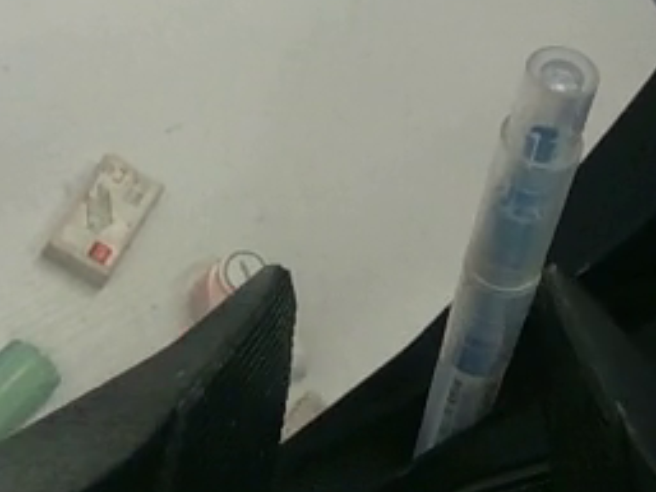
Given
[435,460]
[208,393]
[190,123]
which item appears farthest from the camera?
[190,123]

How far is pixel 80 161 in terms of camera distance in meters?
0.48

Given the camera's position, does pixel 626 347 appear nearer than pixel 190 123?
Yes

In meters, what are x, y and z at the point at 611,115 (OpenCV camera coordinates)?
(0.191, -0.087, 0.650)

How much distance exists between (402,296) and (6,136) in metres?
0.21

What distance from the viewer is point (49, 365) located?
43.4 centimetres

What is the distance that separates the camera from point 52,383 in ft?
1.43

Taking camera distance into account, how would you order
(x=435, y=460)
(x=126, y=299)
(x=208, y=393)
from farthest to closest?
1. (x=126, y=299)
2. (x=435, y=460)
3. (x=208, y=393)

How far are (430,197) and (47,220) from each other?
0.21 meters

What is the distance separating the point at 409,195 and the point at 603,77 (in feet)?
0.65

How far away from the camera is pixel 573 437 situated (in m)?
0.11

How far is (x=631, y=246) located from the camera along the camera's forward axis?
0.484 feet

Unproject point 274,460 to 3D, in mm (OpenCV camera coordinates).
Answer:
(-7, 29, 138)

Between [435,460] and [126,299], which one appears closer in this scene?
[435,460]

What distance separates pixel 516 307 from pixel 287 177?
1.290 feet

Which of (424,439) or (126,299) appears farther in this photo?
(126,299)

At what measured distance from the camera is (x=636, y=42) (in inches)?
27.20

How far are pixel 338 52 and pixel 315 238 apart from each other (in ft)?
0.39

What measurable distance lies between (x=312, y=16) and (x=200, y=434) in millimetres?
494

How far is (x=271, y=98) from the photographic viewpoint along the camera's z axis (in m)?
0.54

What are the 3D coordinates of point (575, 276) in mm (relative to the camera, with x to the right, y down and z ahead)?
(38, 5, 150)

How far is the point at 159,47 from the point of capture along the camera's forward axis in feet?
1.72

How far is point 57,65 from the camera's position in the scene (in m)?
0.50
